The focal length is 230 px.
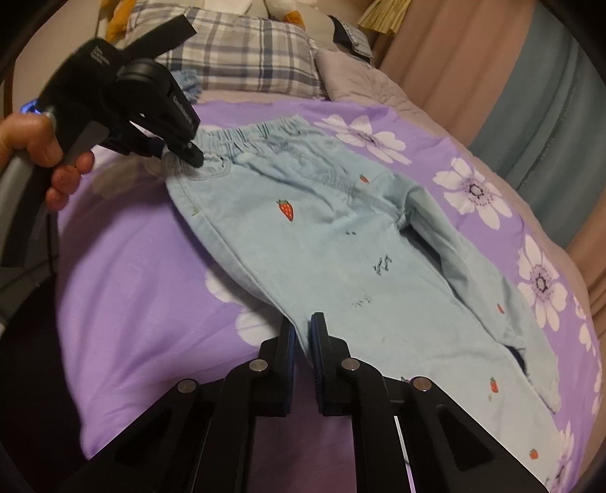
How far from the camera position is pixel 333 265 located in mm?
180

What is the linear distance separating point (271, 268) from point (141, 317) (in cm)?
9.1

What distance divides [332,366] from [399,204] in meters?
0.211

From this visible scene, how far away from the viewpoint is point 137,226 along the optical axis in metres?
0.148

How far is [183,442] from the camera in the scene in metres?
0.043

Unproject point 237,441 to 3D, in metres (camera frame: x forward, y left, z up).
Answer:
(0.044, 0.016, -0.045)

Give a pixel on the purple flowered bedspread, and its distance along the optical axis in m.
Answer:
(133,266), 0.128 m

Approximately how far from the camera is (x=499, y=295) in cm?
24.5

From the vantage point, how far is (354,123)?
1.853ft

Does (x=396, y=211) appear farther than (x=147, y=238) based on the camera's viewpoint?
Yes

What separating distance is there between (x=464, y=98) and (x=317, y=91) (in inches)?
36.97

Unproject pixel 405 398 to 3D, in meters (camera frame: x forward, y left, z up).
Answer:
(0.063, -0.034, -0.046)

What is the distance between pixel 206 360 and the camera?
110 millimetres

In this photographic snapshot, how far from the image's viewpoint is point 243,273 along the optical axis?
0.139 m

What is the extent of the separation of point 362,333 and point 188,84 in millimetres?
585

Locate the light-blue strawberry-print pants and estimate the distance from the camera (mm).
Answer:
[341,243], 198 mm

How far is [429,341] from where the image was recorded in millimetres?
160

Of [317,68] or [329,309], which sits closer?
[329,309]

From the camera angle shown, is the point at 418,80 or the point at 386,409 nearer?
the point at 386,409
